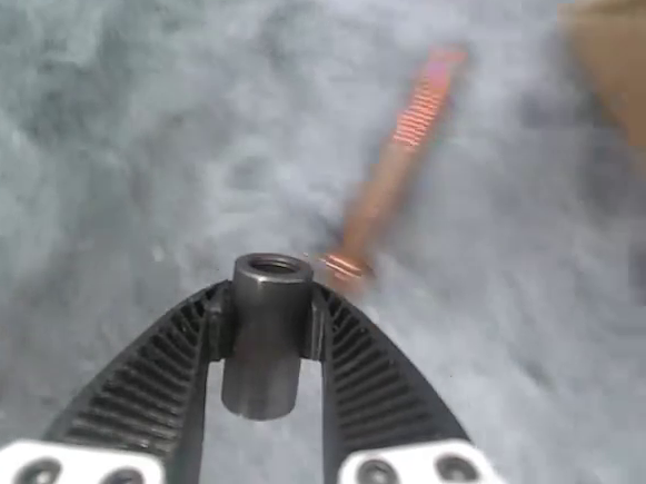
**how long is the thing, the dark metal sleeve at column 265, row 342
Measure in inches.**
The maximum extent of the dark metal sleeve at column 265, row 342 is roughly 1.6 inches.

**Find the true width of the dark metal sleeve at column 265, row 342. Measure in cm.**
The estimated width of the dark metal sleeve at column 265, row 342 is 1.7 centimeters.

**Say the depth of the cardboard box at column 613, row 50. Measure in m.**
The cardboard box at column 613, row 50 has a depth from the camera of 0.137 meters.

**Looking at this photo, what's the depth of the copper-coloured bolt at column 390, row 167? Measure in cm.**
The depth of the copper-coloured bolt at column 390, row 167 is 14.9 centimeters.

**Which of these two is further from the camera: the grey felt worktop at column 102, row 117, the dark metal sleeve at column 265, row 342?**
Of the two, the grey felt worktop at column 102, row 117 and the dark metal sleeve at column 265, row 342, the farther is the grey felt worktop.

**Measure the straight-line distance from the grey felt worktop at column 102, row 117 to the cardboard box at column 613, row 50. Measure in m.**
In the real scene, the grey felt worktop at column 102, row 117 and the cardboard box at column 613, row 50 are separated by 0.145 meters, point to point.

